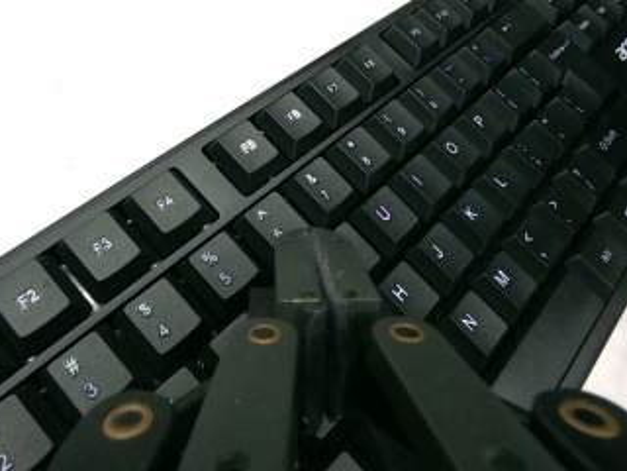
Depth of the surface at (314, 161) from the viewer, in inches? Roughly 4.9 inches from the viewpoint.
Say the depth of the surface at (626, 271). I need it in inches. 5.9 inches.
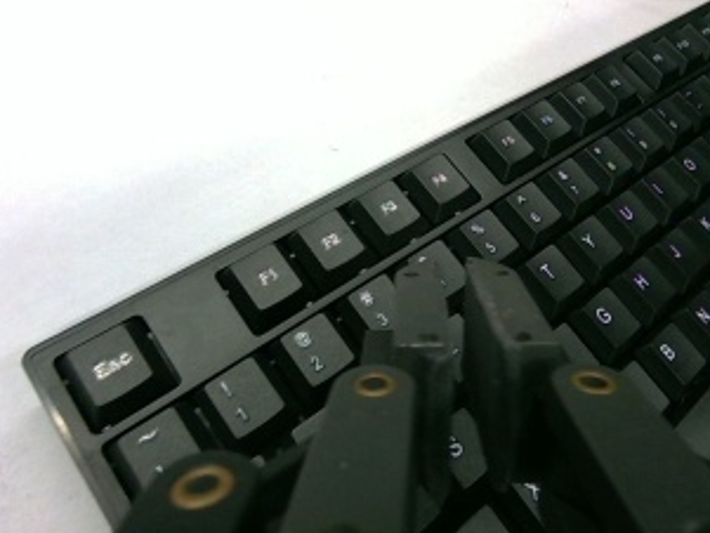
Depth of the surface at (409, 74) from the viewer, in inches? Roughly 7.7 inches from the viewpoint.
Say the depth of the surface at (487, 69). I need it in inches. 8.0 inches.
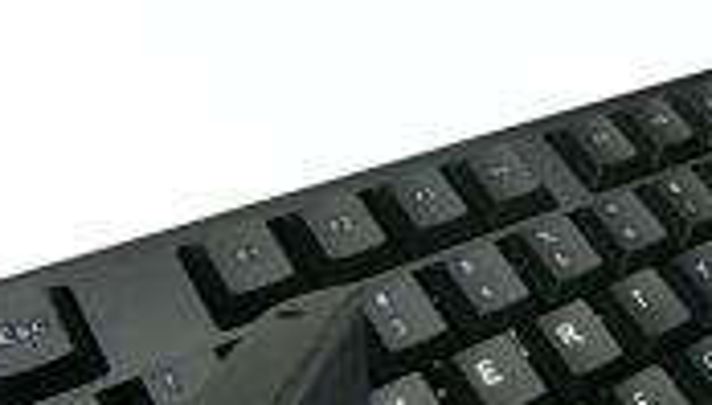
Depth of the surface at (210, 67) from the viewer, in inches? Roughly 9.2 inches from the viewpoint.
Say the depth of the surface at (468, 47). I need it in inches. 10.0 inches.
